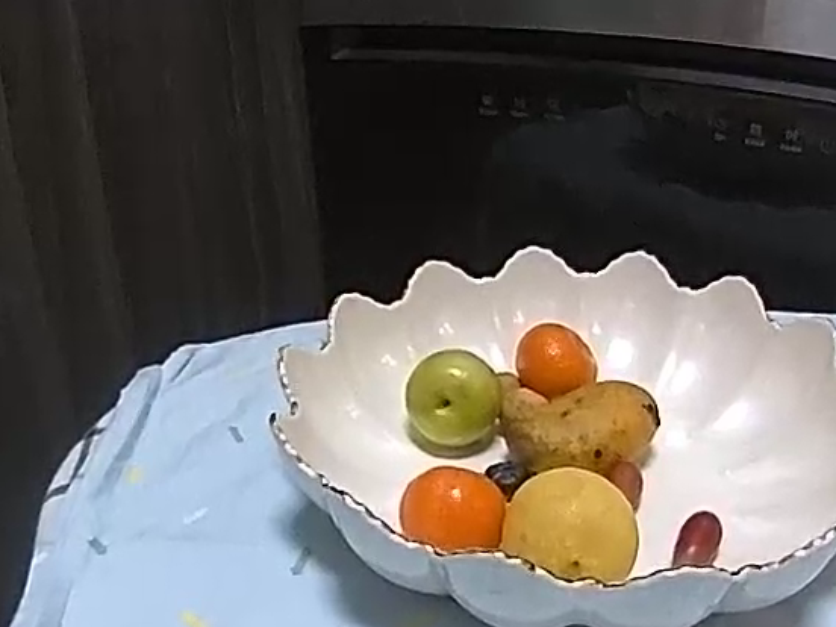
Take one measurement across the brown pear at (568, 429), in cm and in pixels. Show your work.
True size ≈ 7.5 cm
Opposite edges: (503, 429), (658, 429)
Size in pixels = 658 - 503 = 155 px
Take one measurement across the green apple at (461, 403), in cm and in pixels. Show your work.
True size ≈ 4.9 cm
Opposite edges: (405, 403), (503, 403)
Size in pixels = 503 - 405 = 98 px
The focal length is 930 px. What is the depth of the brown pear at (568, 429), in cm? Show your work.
Distance from the camera = focal length * true size / size in pixels = 930 * 7.5 / 155 = 45.0 cm
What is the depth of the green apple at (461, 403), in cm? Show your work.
Distance from the camera = focal length * true size / size in pixels = 930 * 4.9 / 98 = 46.5 cm
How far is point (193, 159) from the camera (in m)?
0.749
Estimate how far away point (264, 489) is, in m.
0.462
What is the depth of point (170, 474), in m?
0.474
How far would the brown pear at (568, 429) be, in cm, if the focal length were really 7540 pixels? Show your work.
Distance from the camera = focal length * true size / size in pixels = 7540 * 7.5 / 155 = 364.8 cm
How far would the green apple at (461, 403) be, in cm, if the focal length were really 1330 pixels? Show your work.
Distance from the camera = focal length * true size / size in pixels = 1330 * 4.9 / 98 = 66.5 cm
